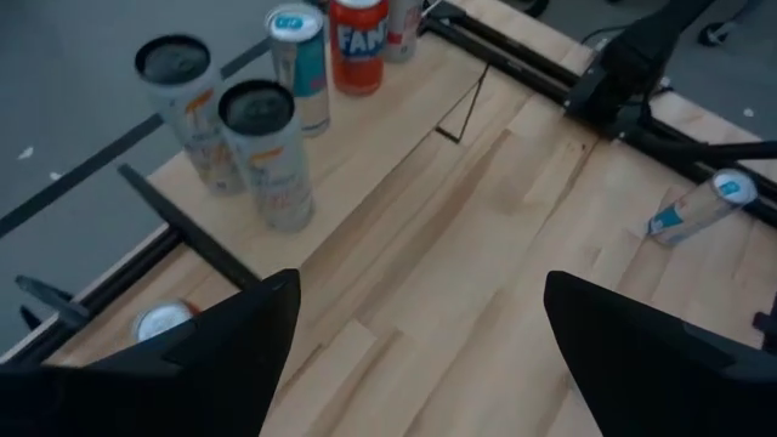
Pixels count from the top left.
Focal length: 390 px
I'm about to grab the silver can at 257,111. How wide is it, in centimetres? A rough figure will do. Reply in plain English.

The width across the silver can at 257,111 works out to 5 centimetres.

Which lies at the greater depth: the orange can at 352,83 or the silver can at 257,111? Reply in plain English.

Ranking the orange can at 352,83 and the silver can at 257,111 by depth, the farther comes out as the orange can.

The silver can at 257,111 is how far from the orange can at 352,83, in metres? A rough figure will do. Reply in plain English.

The distance from the orange can at 352,83 to the silver can at 257,111 is 0.22 metres.

